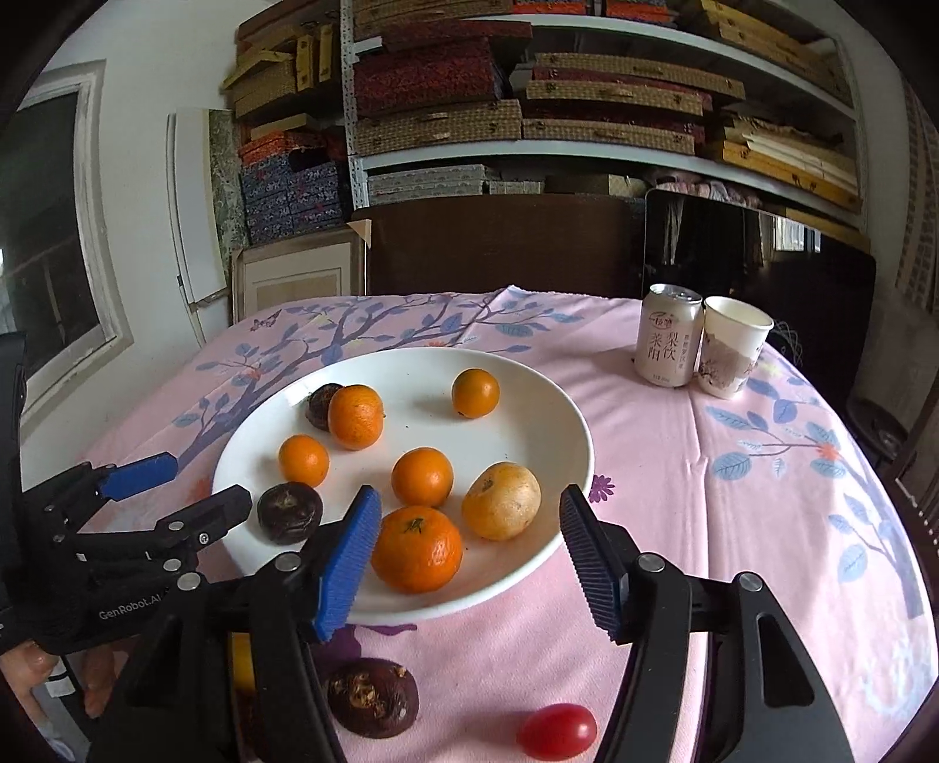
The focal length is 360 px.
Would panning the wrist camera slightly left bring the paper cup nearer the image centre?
no
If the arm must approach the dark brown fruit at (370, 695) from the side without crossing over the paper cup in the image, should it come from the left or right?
left
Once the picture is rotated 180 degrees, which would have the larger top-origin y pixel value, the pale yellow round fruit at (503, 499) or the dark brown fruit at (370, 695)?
the pale yellow round fruit
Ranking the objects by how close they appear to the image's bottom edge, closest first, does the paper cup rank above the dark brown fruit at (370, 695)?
no
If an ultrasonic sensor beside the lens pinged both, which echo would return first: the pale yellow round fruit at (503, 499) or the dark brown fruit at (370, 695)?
the dark brown fruit
